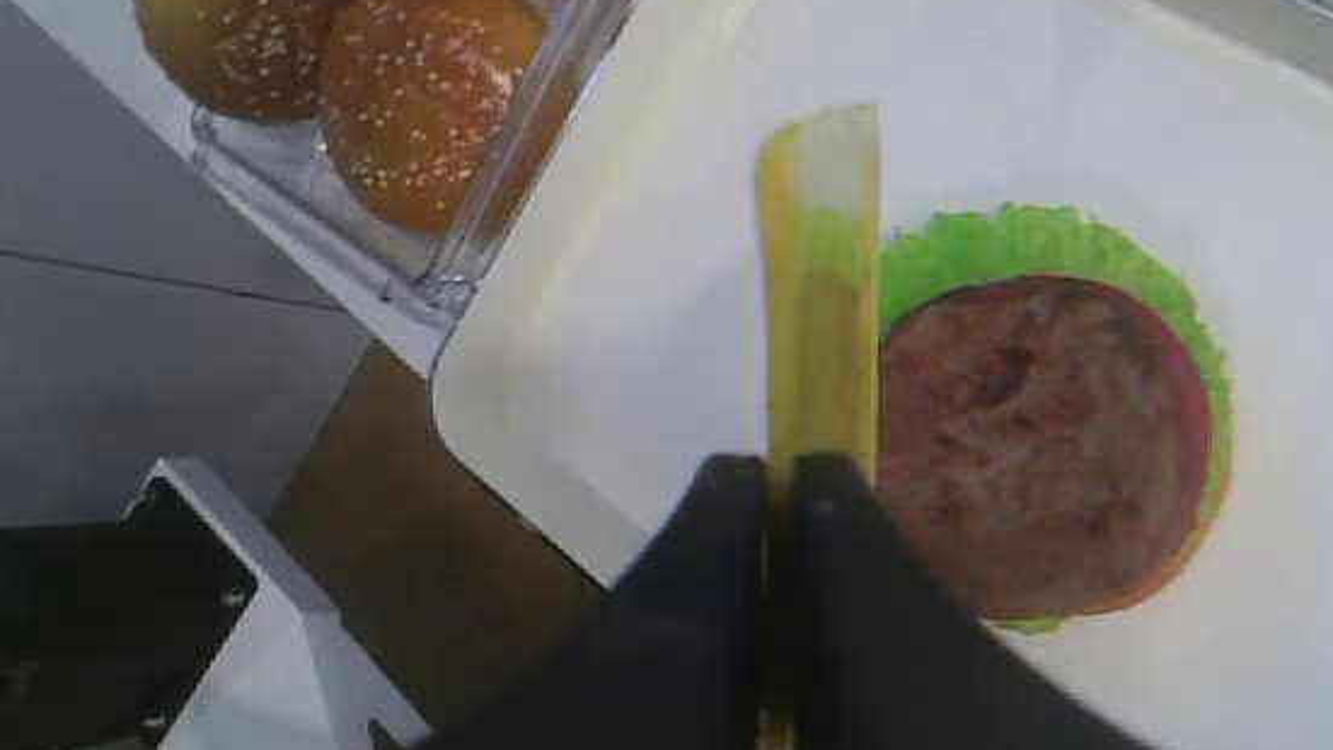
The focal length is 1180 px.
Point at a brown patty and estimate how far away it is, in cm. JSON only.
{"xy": [1046, 402], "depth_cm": 30.4}
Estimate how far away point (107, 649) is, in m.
0.479
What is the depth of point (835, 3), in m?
0.393
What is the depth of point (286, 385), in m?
1.514
